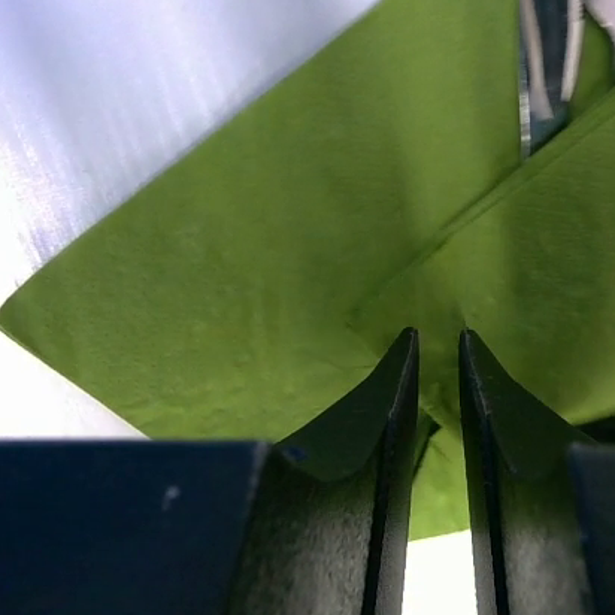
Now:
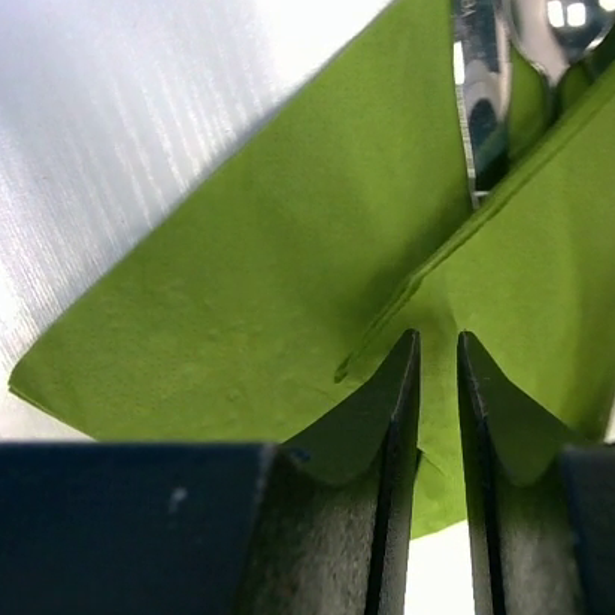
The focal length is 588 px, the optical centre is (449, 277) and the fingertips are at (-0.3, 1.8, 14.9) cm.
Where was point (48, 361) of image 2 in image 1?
[41, 301]
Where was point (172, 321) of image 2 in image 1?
[182, 271]
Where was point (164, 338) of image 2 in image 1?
[171, 290]
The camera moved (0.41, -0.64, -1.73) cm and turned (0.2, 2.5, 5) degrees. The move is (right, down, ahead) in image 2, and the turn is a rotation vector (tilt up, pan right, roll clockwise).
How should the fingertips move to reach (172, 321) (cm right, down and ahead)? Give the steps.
Match in image 1: (182, 271)
Lens distortion: small
With the camera's turn undone = (182, 271) rotated by (-0.2, -2.5, -5) degrees = (151, 298)
Parallax in y = 298 − 321 = -23 px
Pixels from centre = 298 − 277 = 21 px
Depth = (focal length × move down − pixels from centre × move ahead) ÷ parallax = (588 × (-0.64) − 21 × (-1.73)) ÷ (-23) = (-376.32 − (-36.33)) ÷ (-23) = -339.99 ÷ (-23) = 14.8 cm
Right of the camera = (x − centre x) × depth ÷ focal length = (172 − 449) × 14.8 ÷ 588 = -7.0 cm
Down from the camera = (y − centre y) × depth ÷ focal length = (321 − 277) × 14.8 ÷ 588 = 1.1 cm
Offset = (right, down, depth) − fingertips = (-7.0, 1.1, 14.8) − (-0.3, 1.8, 14.9) = (-6.7, -0.7, -0.1) cm
Would the fingertips close on that exact spot? no
